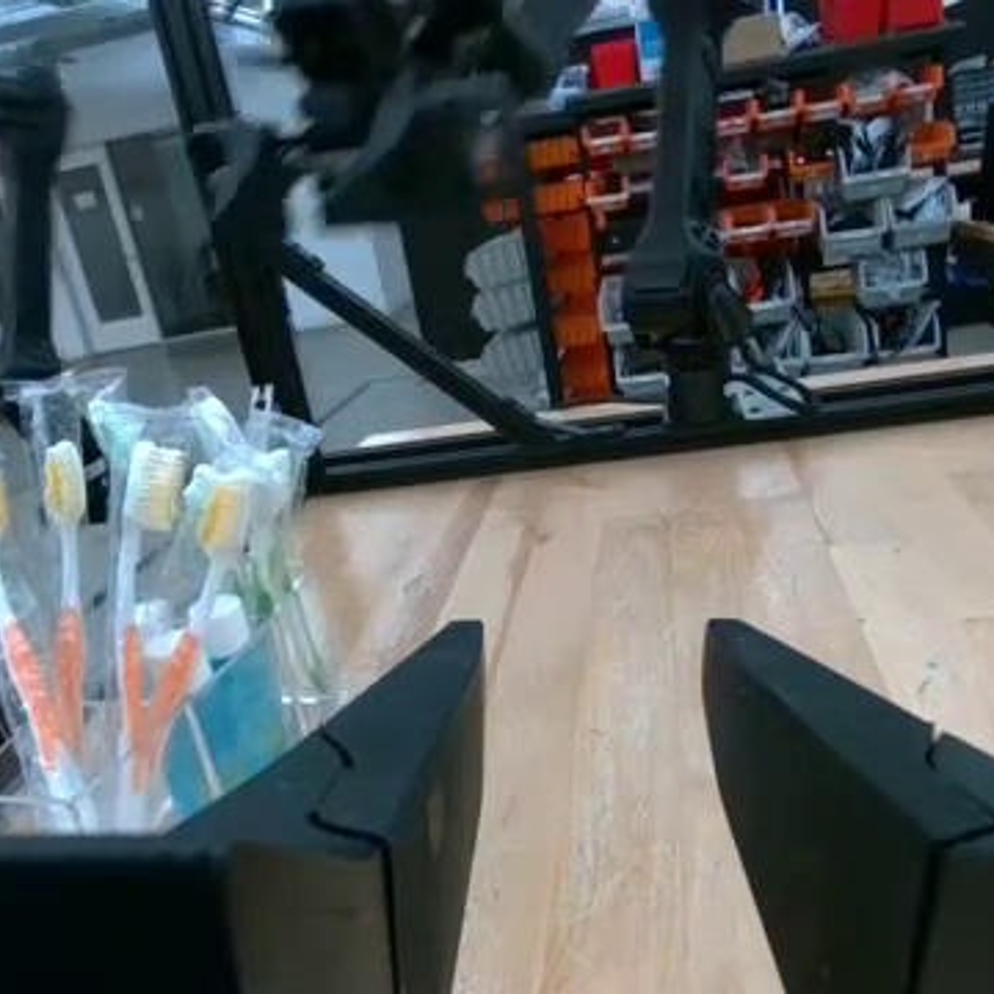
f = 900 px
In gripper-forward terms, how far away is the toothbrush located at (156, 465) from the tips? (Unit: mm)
The toothbrush located at (156, 465) is 199 mm ahead.

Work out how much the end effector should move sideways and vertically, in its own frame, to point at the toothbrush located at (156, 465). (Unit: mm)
Move the gripper 133 mm to the left and 42 mm down.

